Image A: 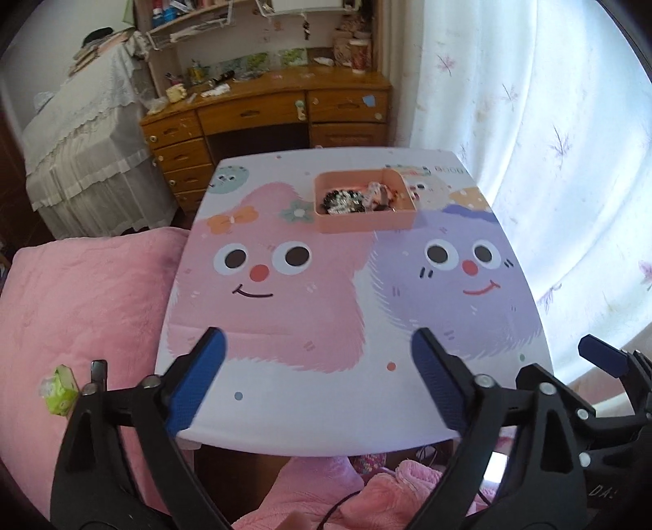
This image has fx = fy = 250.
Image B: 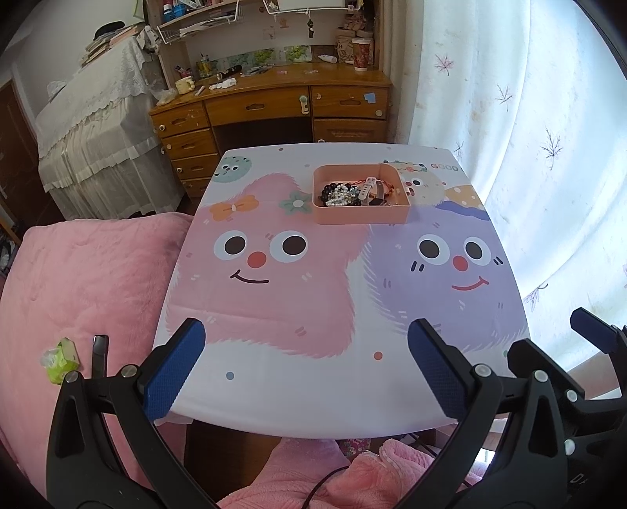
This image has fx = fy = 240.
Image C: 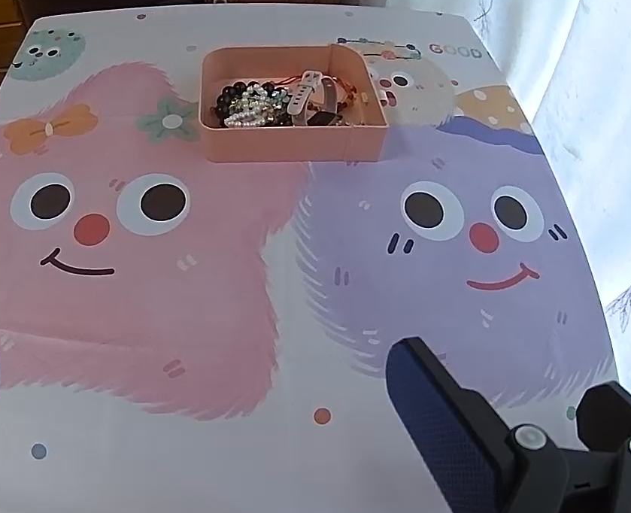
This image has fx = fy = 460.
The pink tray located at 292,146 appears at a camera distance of 43.0 centimetres.
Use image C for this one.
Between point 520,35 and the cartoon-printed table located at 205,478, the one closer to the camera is the cartoon-printed table located at 205,478.
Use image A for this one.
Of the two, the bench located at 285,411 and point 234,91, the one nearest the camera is the bench located at 285,411.
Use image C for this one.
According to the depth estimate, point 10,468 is 27.2 centimetres from the camera.
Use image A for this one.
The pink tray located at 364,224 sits 43.6 centimetres from the camera.
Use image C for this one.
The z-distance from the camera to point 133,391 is 32.2 centimetres.
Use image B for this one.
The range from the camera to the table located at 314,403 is 27.6 centimetres.
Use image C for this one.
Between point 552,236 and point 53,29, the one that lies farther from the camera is point 53,29.
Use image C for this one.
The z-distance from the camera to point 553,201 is 47.6 centimetres.
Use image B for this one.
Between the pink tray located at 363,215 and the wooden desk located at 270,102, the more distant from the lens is the wooden desk.
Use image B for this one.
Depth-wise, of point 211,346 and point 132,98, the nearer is point 211,346.
